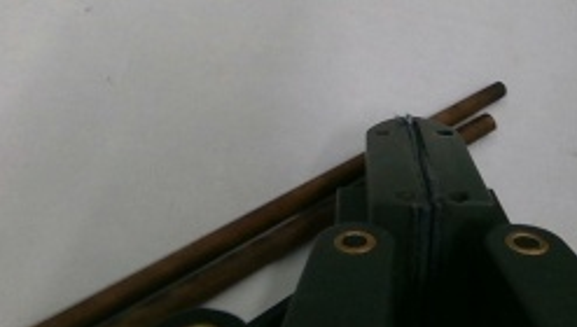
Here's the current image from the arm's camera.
Between the brown sticks @ (220,237) and point (438,276), the one more in the foreground is point (438,276).
Straight-line distance, point (461,24) to the brown sticks @ (220,237): 82 mm.
The picture puts point (391,36) at a depth of 128 mm.
Point (484,78) sits 123 mm from the camera.
The real-world distance between point (480,108) and point (484,78) is approximately 10 mm.
